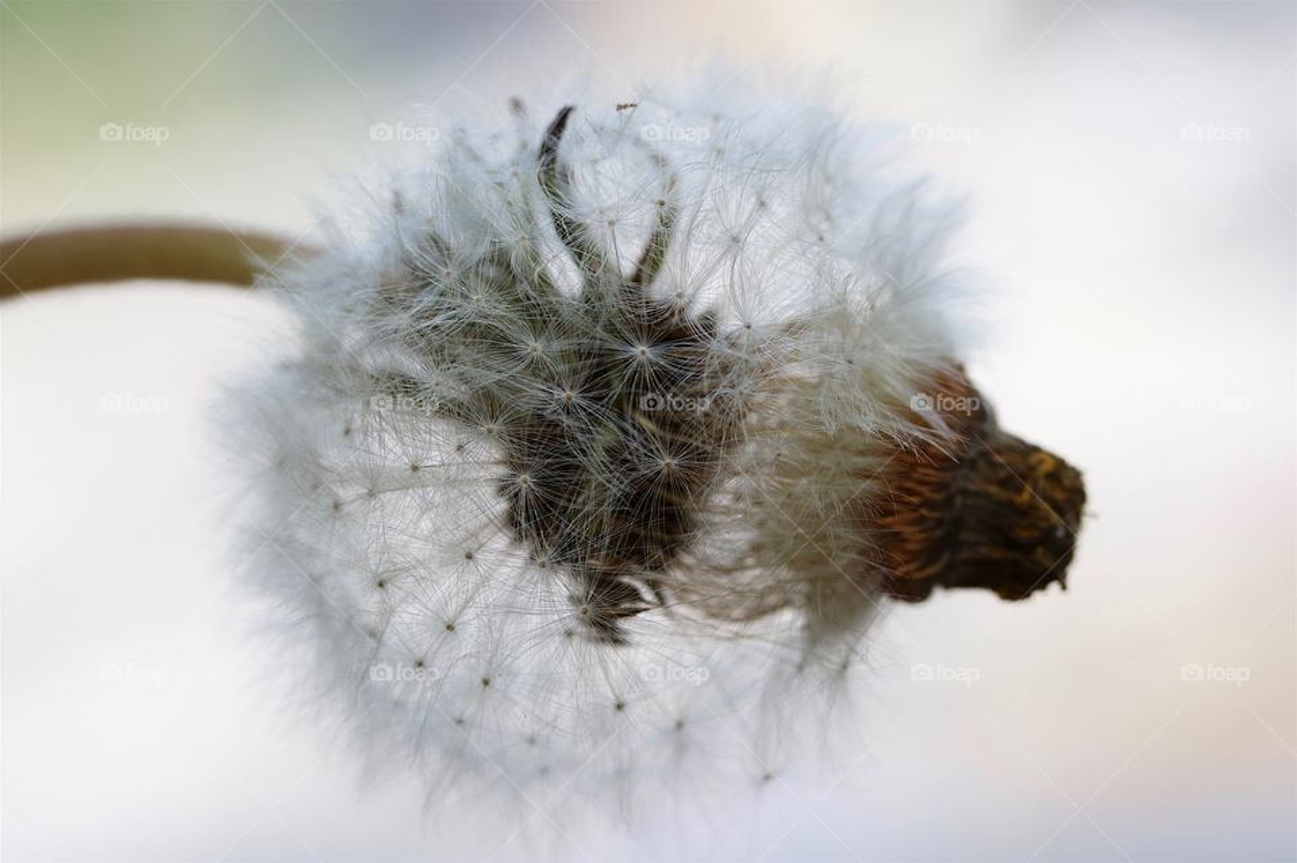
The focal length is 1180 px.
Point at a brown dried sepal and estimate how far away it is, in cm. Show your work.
Pixel: (976, 505)
Edges: (889, 462), (1070, 557)
Size in pixels = √((1070 − 889)² + (557 − 462)²) = 204 px
True size ≈ 1.1 cm
Depth = focal length × true size / size in pixels = 1180 × 1.1 / 204 = 6.4 cm
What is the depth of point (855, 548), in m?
0.057
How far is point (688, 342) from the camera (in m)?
0.054
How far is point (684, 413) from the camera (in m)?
0.054
